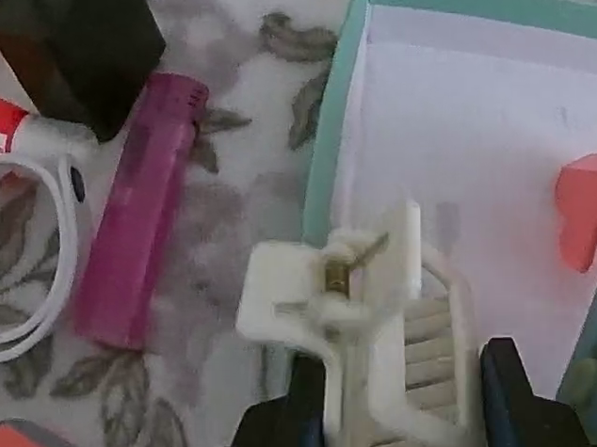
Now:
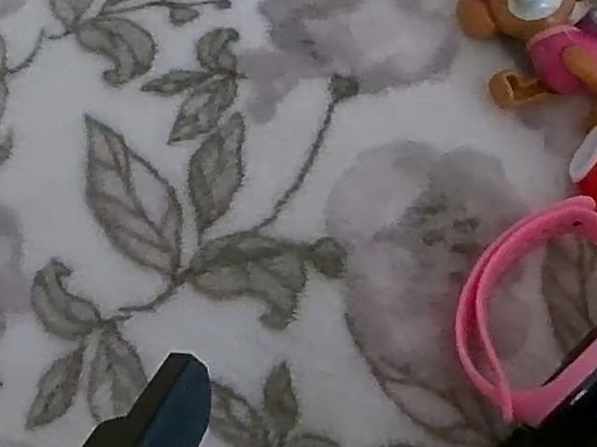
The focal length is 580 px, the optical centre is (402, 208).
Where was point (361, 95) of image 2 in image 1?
out of view
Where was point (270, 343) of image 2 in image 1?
out of view
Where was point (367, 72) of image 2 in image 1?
out of view
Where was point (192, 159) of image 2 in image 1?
out of view
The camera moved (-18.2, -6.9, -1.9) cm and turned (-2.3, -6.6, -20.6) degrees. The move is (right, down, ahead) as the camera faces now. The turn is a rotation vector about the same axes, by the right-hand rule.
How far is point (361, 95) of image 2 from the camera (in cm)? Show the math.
In image 1: out of view, so can't triangulate
Depth ~ 18.2 cm
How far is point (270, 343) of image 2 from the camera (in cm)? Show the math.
In image 1: out of view, so can't triangulate
Depth ~ 15.6 cm
